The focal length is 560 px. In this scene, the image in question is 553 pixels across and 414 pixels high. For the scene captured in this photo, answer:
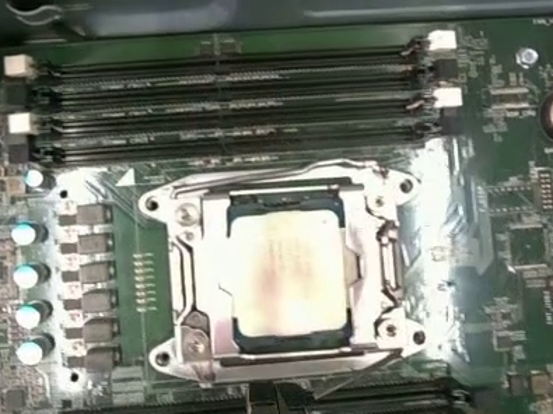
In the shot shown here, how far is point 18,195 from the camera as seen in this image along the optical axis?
0.196 metres

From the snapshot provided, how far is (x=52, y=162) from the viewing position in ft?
0.625

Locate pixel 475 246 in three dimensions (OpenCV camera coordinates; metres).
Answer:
(0.074, 0.015, 0.213)

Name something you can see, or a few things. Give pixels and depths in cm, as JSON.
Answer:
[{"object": "green motherboard", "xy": [525, 246], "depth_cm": 21.6}, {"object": "cpu cover", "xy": [196, 274], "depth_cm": 19.7}]

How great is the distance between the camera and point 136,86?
201 millimetres

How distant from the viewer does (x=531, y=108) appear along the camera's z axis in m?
0.218

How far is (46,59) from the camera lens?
196 millimetres

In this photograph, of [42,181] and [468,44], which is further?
[468,44]

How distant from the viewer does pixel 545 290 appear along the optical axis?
0.708ft

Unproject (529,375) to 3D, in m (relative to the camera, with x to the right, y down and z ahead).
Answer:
(0.094, 0.063, 0.214)

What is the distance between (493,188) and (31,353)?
178 millimetres

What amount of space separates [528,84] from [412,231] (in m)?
0.073

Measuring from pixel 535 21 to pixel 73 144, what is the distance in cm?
18.2

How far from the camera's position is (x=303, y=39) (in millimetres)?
208

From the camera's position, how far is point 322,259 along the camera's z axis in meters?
0.199

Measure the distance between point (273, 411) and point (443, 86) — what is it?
4.95 inches

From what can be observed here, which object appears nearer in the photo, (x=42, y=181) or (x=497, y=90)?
(x=42, y=181)
